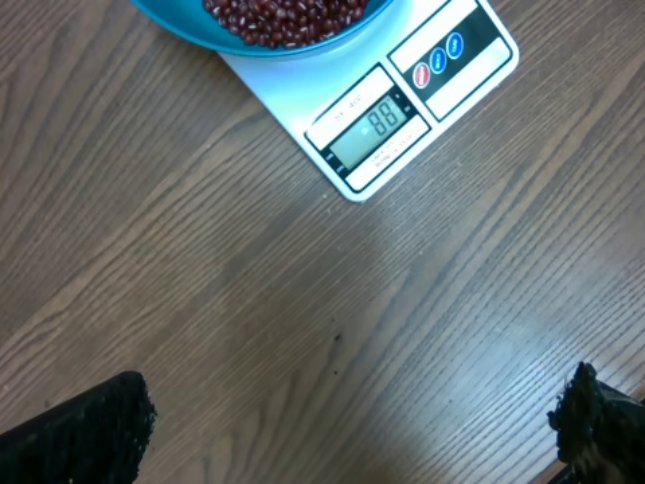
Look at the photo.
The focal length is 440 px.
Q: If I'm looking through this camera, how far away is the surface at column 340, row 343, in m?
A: around 0.324 metres
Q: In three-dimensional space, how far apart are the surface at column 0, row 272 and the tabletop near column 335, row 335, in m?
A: around 0.243 metres
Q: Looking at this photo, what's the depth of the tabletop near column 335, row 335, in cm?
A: around 32.3 centimetres
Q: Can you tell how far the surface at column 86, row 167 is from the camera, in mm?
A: around 319 millimetres
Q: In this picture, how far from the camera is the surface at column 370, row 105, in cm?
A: around 28.3 centimetres
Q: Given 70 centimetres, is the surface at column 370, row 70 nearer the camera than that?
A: yes
